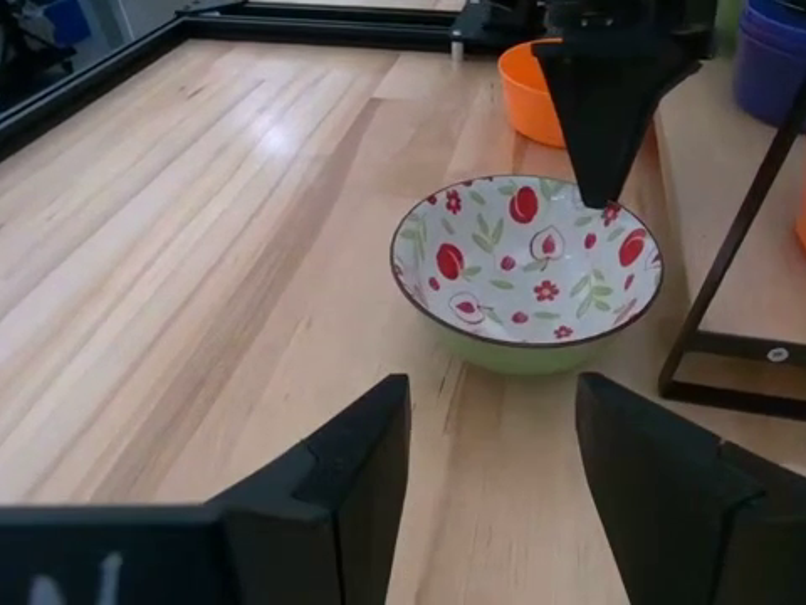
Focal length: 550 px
**Would tapping the orange bowl at column 531, row 110 from the left move it closer to the middle of the image?**
No.

**Suppose the black bar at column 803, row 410 moved straight down the image without any sideways drift. Would it end up in the right half of the frame?**
Yes.

**As the camera sees it, are both 'the gripper isn't left of the black bar' and 'the black bar isn't right of the gripper' true?**
No.

